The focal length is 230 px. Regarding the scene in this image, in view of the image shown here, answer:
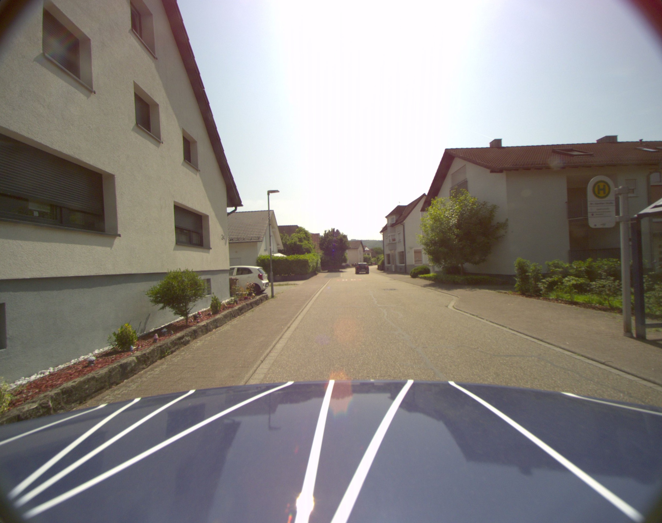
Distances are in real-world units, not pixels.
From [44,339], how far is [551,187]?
20.0 m

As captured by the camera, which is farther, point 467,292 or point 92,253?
point 467,292

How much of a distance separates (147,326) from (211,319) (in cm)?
156

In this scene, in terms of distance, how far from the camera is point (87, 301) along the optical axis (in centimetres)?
410

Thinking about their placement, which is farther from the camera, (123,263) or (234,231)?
(234,231)

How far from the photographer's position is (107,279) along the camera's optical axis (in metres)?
4.46

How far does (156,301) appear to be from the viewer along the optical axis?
5016mm

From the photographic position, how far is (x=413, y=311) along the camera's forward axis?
25.6ft

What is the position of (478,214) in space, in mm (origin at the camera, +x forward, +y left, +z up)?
(14003, -8823, 2959)

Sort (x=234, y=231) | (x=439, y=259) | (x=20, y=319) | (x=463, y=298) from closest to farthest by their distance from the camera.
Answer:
(x=20, y=319)
(x=463, y=298)
(x=439, y=259)
(x=234, y=231)

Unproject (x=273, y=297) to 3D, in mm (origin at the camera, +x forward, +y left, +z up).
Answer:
(10757, 2732, -1566)

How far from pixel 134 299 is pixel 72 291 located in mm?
1287

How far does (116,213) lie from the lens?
15.5 feet

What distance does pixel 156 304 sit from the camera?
5.18 m

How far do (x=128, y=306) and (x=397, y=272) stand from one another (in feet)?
94.2

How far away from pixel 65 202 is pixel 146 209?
1543mm

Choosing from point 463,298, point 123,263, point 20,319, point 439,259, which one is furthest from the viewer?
point 439,259

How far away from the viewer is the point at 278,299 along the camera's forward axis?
10766mm

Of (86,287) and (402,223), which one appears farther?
(402,223)

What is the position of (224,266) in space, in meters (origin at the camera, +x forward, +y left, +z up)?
(9.67, 4.46, -0.11)

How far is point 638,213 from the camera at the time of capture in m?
13.3

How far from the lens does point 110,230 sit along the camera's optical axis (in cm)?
461

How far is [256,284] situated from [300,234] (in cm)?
2929
